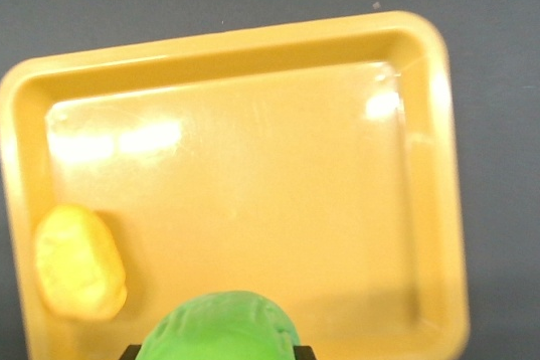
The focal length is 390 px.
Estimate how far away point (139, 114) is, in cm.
31.1
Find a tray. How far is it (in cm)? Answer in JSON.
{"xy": [276, 162], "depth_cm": 31.0}
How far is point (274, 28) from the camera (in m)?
0.286
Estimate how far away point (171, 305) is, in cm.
31.8
